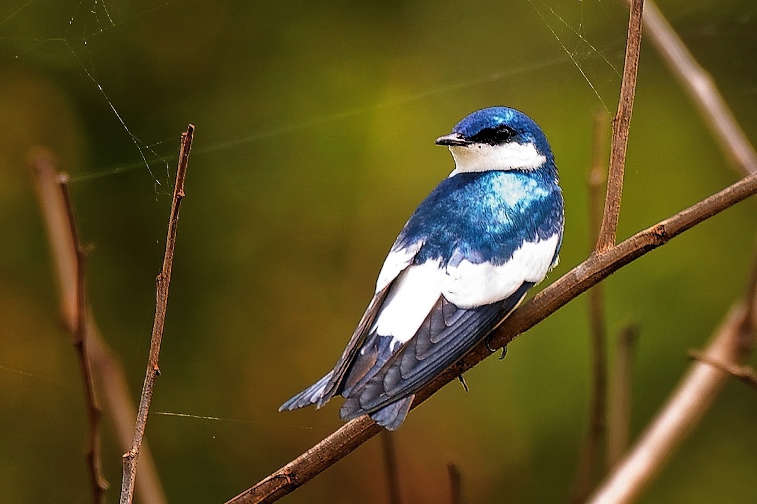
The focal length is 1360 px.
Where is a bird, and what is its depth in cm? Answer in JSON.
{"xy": [453, 267], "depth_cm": 50.6}
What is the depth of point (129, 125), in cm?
70.3
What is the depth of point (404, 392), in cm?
45.0
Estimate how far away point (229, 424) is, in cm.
74.6
